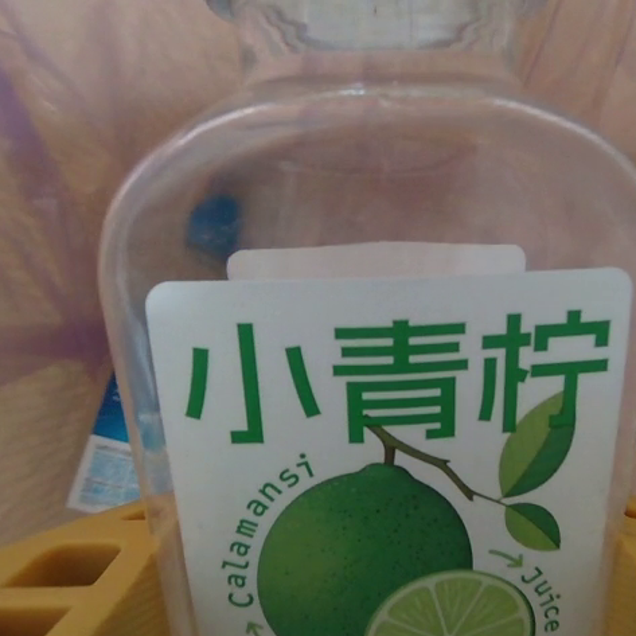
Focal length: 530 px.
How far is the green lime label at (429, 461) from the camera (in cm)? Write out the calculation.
Actual size ~ 5.2 cm
Endpoints: (171, 469), (613, 456)
Apparent size = sqrt((613 - 171)**2 + (469 - 456)**2) = 442 px
Distance from the camera = focal length * actual size / apparent size = 530 * 5.2 / 442 = 6.2 cm
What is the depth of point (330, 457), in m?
0.06
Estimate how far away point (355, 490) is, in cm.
6.1
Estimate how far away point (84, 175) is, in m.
0.19
